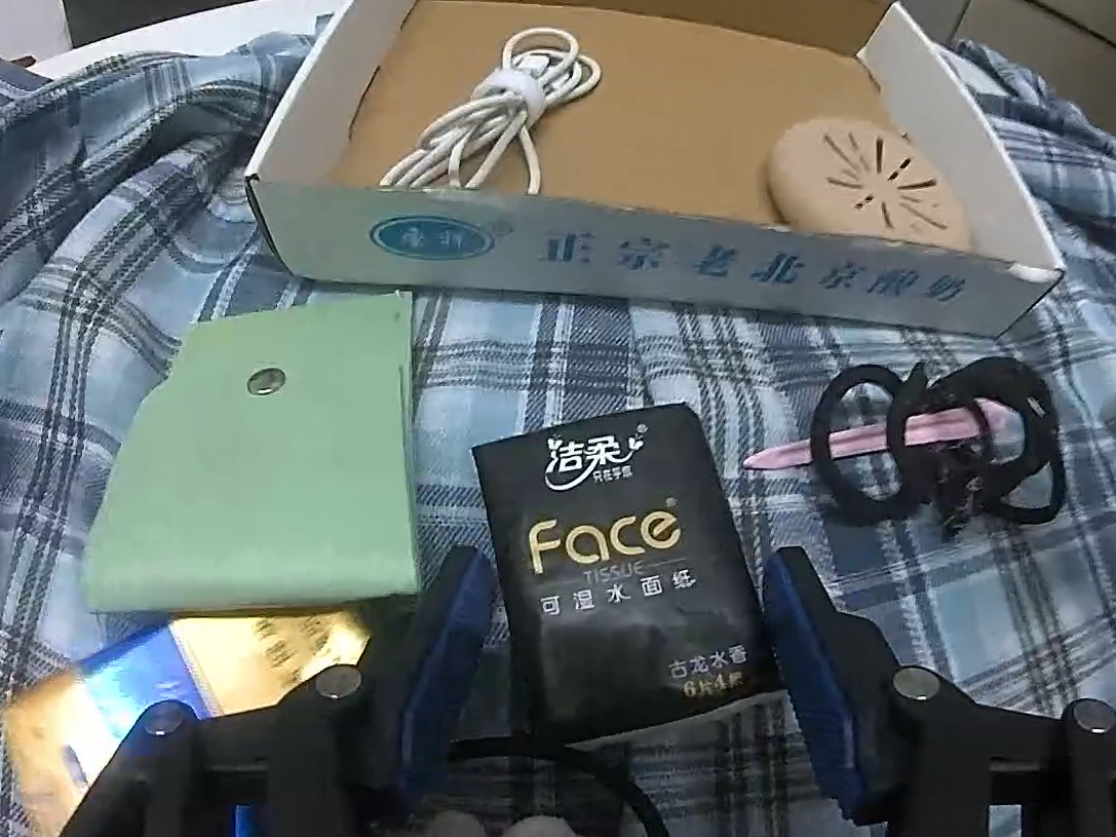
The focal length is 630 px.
<question>Suppose both were swapped for identical balls at the same spots. Which ball would appear larger, the black tissue pack seen at (624,563) or the tan slotted disc seen at (871,188)?</question>
<answer>the black tissue pack</answer>
<question>Does the tan slotted disc seen at (871,188) miss out on being the more distant of it and the black tissue pack seen at (624,563) from the lens?</question>
<answer>no</answer>
<question>From the camera's angle, does the blurred yellow-and-blue packet seen at (132,674) head right if it's pushed away from the black tissue pack seen at (624,563)?</question>
<answer>no</answer>
<question>If the blurred yellow-and-blue packet seen at (132,674) were packed so it is in the same image column as the black tissue pack seen at (624,563), would that mean pushing it right?</question>
<answer>yes</answer>
<question>Pushing the tan slotted disc seen at (871,188) leftward: does that bring it nearer the image centre?</question>
<answer>yes</answer>
